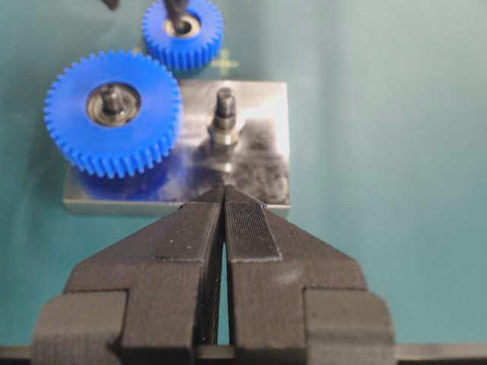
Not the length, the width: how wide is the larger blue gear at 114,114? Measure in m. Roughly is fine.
0.08
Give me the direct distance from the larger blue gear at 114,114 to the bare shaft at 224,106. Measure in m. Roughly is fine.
0.06
